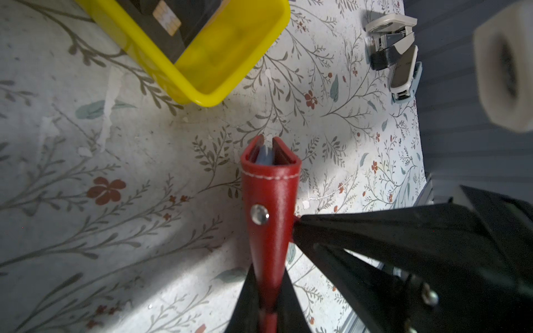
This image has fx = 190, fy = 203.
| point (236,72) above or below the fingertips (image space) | above |
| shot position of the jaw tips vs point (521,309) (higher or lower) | higher |
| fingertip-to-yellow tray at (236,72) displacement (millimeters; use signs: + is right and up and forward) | [-15, 85, 43] |
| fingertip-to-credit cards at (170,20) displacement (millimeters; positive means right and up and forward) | [-45, 106, 46] |
